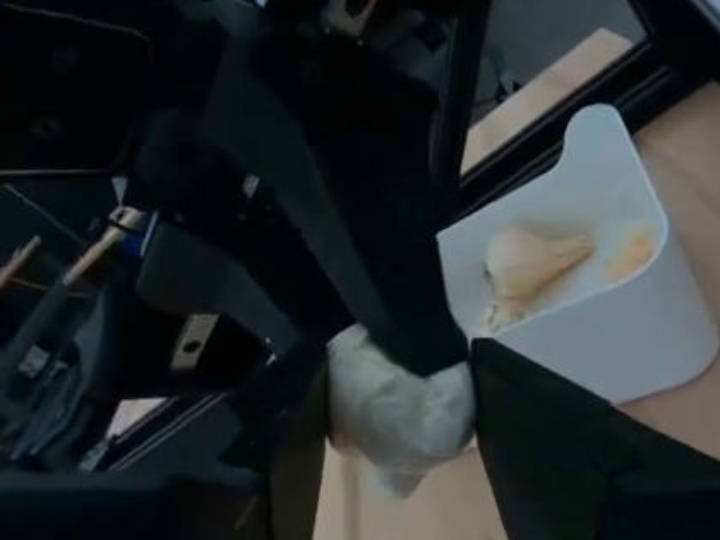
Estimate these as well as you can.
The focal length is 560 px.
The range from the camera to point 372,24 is 14.1 cm.
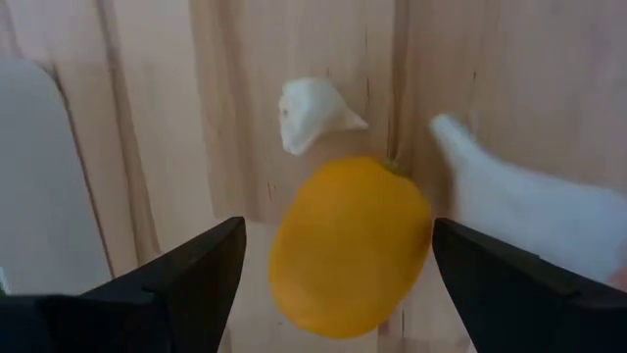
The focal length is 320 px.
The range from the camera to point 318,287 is 11.1 cm.
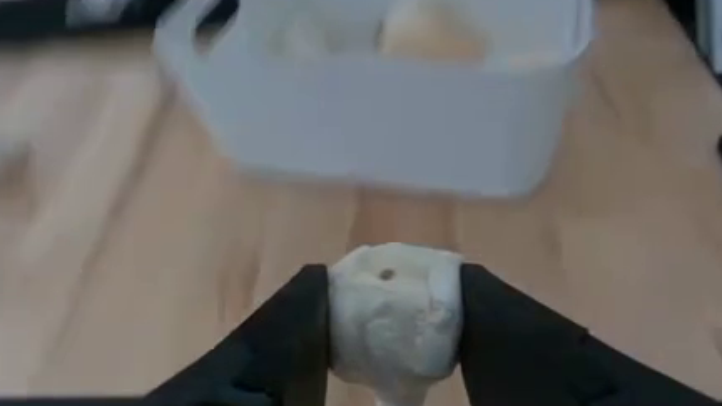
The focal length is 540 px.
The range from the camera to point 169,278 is 25.8 cm.
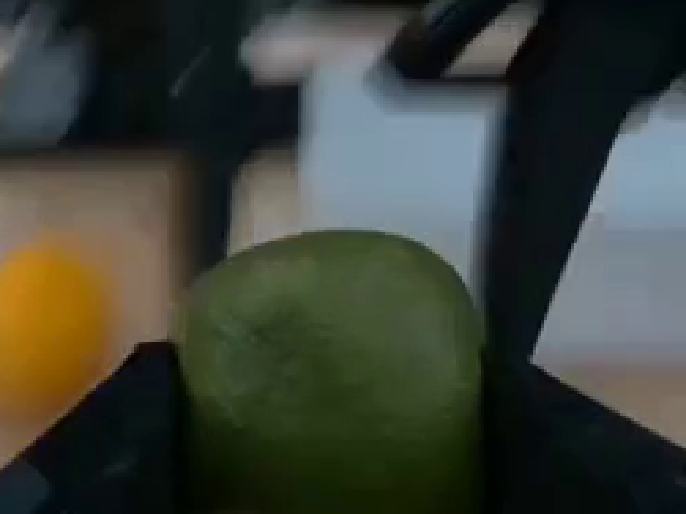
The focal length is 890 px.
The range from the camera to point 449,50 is 51.3 cm.
